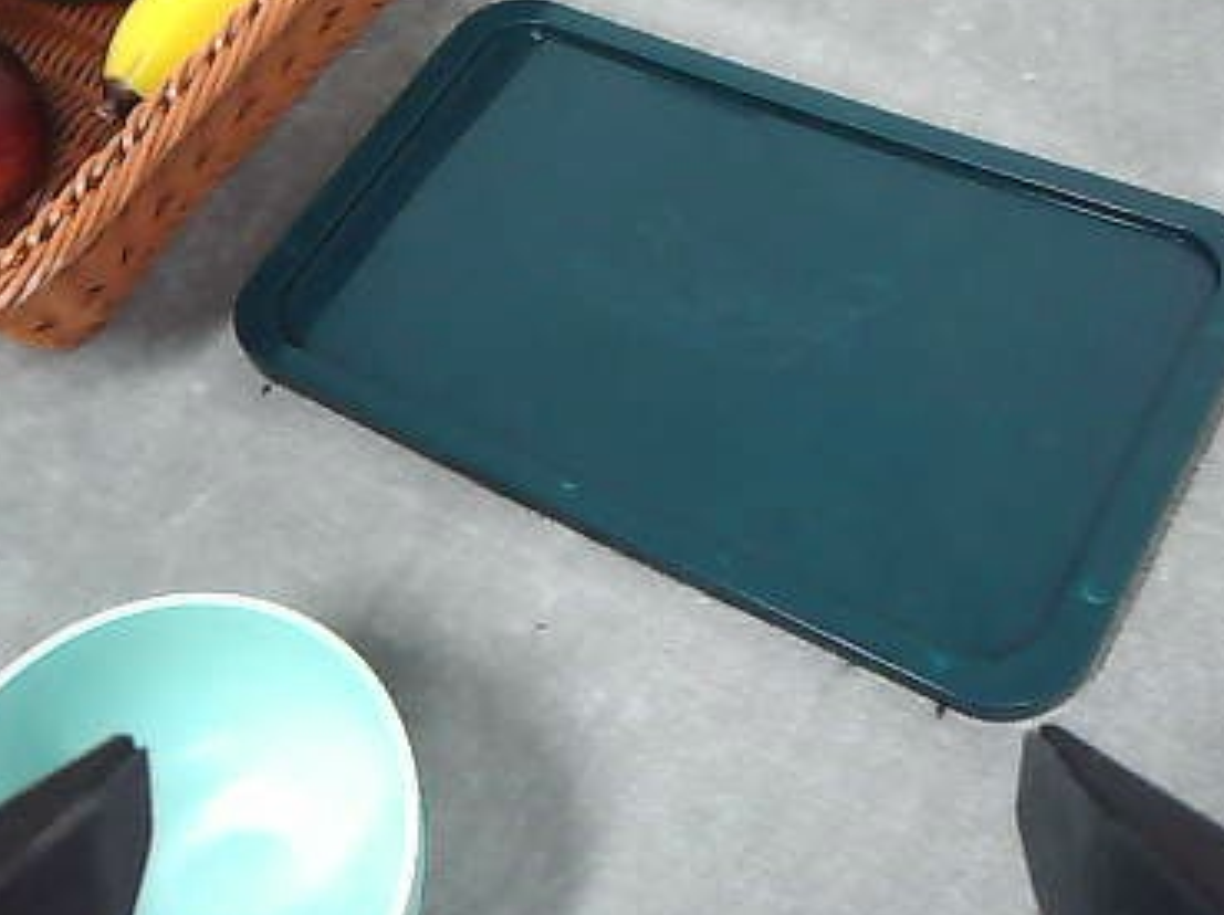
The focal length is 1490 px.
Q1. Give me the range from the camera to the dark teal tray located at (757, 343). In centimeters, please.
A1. 42.2 centimetres

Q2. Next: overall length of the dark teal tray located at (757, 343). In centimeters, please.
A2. 27.1 centimetres

